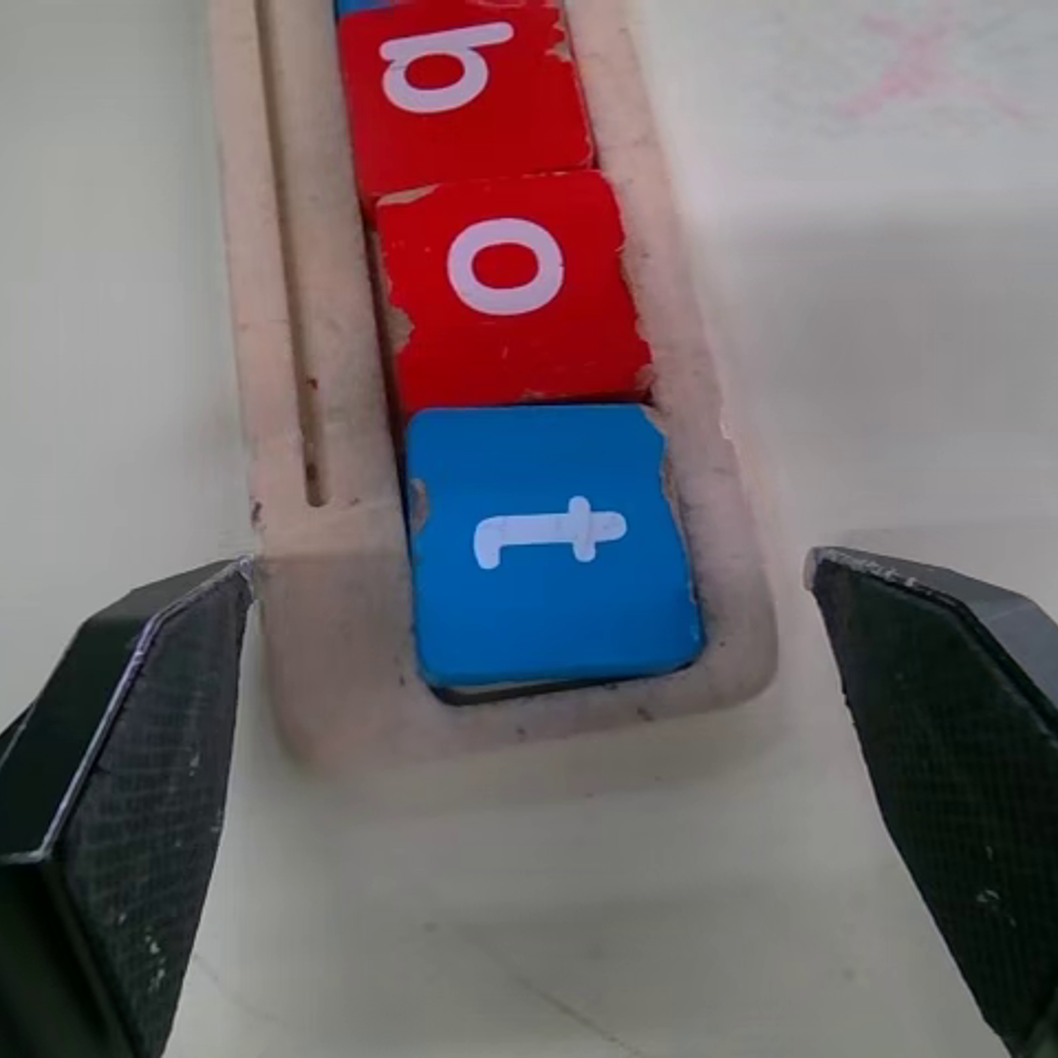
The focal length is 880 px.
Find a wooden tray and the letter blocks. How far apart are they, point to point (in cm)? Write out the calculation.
Wooden tray: pixel (501, 730), depth ≈ 10.1 cm
Letter blocks: pixel (499, 289), depth ≈ 10.7 cm
Offset across the image ≈ 5.3 cm
Depth offset = 10.7 − 10.1 = 0.6 cm
Straight-line distance = √(offset across the image² + depth offset²) = √(5.3² + 0.6²) = 5.3 cm
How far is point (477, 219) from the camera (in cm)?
11.0
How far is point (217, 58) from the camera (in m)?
0.126
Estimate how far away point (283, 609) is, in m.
0.106
